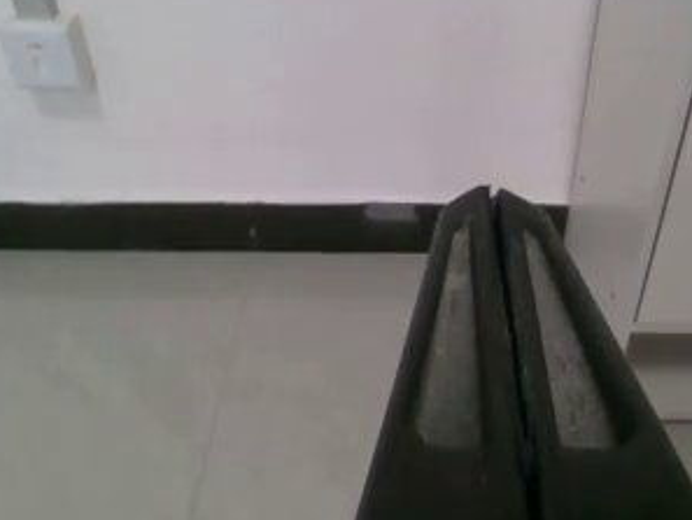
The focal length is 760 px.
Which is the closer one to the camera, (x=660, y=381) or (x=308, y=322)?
(x=660, y=381)

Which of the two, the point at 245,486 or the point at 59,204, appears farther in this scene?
the point at 59,204

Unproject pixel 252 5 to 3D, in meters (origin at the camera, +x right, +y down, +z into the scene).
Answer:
(-0.087, -0.242, 0.738)

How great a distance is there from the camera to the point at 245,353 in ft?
2.670

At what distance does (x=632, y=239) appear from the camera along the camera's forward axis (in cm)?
59.2

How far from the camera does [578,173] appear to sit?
779 millimetres

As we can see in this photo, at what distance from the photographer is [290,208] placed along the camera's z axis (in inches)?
34.63

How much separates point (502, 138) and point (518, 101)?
0.047 meters

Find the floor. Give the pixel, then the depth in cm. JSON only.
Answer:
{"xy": [154, 448], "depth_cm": 73.8}

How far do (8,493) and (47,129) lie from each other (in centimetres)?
36.9

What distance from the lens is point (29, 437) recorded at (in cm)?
76.0

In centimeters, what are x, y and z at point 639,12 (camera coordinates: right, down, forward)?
(22.9, -19.3, 57.2)

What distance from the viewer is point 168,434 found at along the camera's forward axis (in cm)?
74.8

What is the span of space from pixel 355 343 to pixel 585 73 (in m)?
0.367

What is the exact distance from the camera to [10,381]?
0.813 meters

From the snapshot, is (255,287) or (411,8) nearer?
(411,8)

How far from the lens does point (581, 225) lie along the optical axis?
2.543 ft

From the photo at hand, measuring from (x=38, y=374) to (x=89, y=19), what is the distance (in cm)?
35.6
